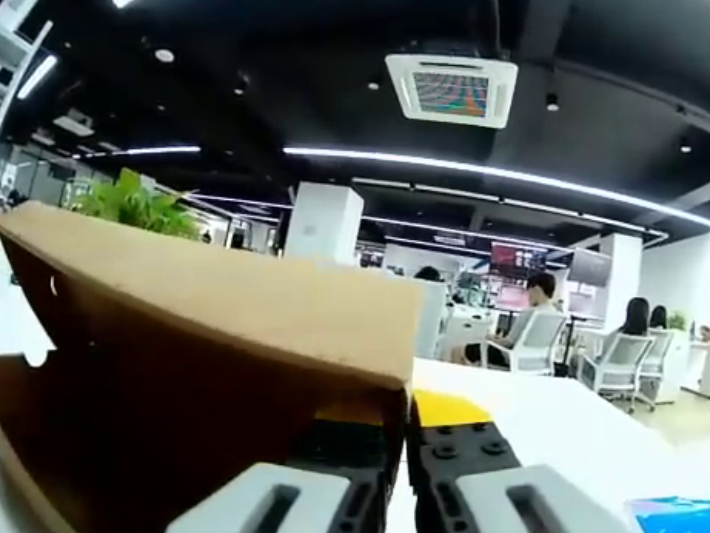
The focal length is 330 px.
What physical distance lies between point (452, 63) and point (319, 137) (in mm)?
2179

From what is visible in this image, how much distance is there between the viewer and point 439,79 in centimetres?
206.4

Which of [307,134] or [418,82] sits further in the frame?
[307,134]

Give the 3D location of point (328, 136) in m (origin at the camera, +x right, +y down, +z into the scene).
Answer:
(-0.332, -1.539, 3.649)

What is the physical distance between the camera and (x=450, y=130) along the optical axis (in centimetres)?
300.1

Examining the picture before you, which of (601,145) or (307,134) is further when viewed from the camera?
(307,134)

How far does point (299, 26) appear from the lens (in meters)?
2.00

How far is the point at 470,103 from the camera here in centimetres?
224.6

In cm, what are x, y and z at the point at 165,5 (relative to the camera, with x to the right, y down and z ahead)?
(-168.6, -210.9, 170.0)

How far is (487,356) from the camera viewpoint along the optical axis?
2266mm

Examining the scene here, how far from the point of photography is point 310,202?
4942mm

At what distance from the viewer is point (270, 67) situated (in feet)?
8.31

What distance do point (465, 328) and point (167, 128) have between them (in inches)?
177.54

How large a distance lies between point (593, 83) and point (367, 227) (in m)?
3.80

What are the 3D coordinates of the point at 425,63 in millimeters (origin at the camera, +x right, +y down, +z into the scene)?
(474, -1422, 1928)

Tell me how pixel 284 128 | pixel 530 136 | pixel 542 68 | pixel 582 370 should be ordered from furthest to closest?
1. pixel 284 128
2. pixel 530 136
3. pixel 582 370
4. pixel 542 68

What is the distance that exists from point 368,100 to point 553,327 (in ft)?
8.44

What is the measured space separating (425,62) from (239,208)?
4024 mm

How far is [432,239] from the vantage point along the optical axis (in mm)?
4797

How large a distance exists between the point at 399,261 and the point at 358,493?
191.28 inches

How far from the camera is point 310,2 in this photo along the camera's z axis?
1741mm

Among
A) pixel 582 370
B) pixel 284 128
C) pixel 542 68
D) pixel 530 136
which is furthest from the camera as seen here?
pixel 284 128

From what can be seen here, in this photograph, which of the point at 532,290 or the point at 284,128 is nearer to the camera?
the point at 532,290
